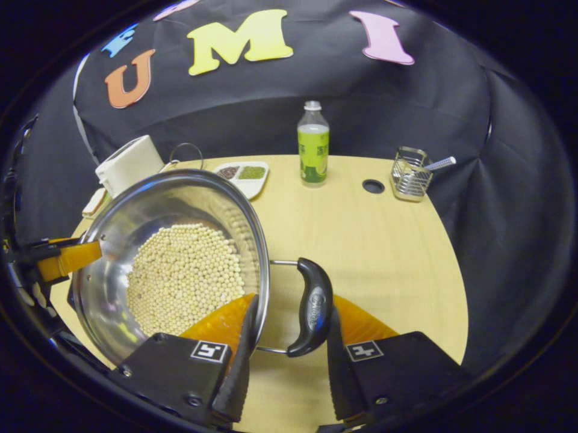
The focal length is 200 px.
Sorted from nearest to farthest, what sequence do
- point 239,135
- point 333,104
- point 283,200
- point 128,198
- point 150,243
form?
point 128,198, point 150,243, point 283,200, point 333,104, point 239,135

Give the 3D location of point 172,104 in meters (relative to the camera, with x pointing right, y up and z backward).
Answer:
(-0.422, 0.471, -0.495)

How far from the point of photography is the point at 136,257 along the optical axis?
0.693 ft

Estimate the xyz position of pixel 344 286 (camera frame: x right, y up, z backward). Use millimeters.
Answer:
(85, -120, -267)

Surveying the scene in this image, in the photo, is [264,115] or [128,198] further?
[264,115]

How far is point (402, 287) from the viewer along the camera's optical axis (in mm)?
251

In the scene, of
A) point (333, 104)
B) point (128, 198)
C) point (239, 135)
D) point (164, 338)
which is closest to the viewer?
point (164, 338)

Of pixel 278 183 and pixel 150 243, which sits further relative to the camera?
pixel 278 183

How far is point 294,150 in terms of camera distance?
0.659 meters

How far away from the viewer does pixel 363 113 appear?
518 mm

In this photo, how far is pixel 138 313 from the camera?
16.3cm

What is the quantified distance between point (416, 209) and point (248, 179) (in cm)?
40.7

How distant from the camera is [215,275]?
0.640ft

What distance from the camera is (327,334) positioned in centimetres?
9.7

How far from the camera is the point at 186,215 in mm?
231

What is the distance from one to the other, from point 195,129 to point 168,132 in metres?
0.125

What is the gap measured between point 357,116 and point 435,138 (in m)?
0.319

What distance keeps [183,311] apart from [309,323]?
0.153m

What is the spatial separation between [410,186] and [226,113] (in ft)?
2.009

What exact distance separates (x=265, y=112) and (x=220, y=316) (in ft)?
2.122

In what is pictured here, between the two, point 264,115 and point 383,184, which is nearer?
point 383,184

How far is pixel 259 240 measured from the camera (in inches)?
5.52

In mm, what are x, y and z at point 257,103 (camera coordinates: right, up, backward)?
(-101, 420, -526)
